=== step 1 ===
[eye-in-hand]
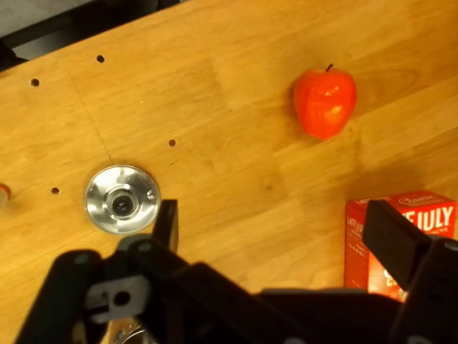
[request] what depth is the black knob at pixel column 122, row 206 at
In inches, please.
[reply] 17.3 inches from the camera.
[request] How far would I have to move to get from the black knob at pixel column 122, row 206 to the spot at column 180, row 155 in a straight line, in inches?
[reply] Around 3.9 inches.
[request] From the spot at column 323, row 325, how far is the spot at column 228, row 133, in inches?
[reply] Close to 15.5 inches.
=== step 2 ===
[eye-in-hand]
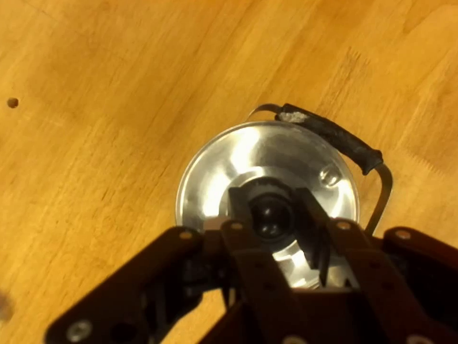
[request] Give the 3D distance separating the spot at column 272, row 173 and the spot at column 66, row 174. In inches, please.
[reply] 7.7 inches
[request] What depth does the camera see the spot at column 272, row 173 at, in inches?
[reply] 7.2 inches from the camera.
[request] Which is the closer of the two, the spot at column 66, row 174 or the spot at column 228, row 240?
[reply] The spot at column 228, row 240 is nearer the lens.
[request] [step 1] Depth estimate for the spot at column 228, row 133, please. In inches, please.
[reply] I'd estimate 18.4 inches.
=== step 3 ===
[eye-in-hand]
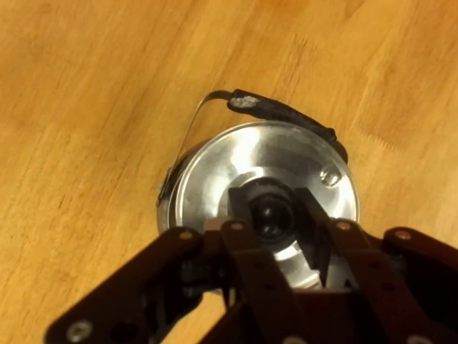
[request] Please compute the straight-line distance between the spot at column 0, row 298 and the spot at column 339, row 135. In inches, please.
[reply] Around 12.2 inches.
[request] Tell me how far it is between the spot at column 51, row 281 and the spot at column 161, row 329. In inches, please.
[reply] I'd say 8.6 inches.
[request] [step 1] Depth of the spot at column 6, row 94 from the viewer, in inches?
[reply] Close to 15.5 inches.
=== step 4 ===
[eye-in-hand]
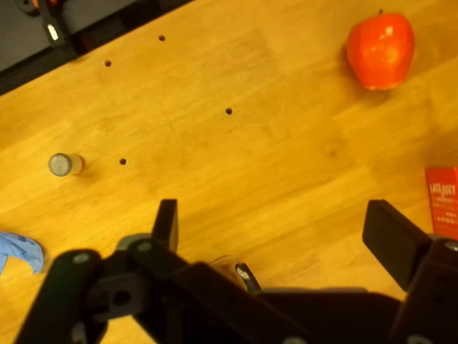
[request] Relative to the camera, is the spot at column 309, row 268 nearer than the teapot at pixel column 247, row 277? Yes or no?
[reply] No.
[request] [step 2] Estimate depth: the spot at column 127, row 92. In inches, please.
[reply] Its depth is about 11.6 inches.
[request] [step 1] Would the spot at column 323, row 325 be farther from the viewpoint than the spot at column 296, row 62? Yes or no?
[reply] No.
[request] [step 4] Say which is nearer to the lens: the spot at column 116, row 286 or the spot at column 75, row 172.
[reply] It's the spot at column 116, row 286.
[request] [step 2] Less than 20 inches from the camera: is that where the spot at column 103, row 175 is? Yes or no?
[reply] Yes.
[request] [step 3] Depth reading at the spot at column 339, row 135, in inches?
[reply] Depth: 12.1 inches.
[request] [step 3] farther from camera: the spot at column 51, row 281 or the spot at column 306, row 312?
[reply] The spot at column 51, row 281 is deeper.
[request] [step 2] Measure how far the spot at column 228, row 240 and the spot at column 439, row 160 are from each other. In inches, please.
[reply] The distance is about 10.4 inches.
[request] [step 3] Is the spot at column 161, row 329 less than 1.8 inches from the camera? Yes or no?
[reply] No.
